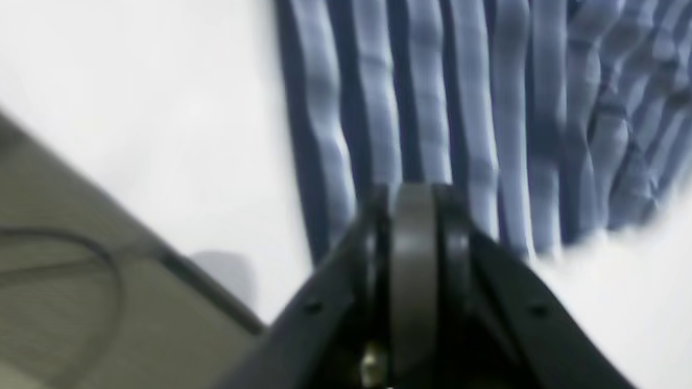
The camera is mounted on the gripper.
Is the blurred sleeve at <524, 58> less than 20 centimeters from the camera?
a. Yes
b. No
b.
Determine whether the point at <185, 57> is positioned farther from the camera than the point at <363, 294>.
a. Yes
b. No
a.
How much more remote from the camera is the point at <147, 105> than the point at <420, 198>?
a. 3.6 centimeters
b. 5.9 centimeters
b.
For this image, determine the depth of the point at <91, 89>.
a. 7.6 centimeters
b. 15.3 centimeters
b.
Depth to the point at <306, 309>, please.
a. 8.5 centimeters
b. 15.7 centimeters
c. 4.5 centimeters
a.
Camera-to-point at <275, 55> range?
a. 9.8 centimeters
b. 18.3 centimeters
b.
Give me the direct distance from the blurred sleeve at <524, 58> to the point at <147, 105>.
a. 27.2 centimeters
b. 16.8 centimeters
b.
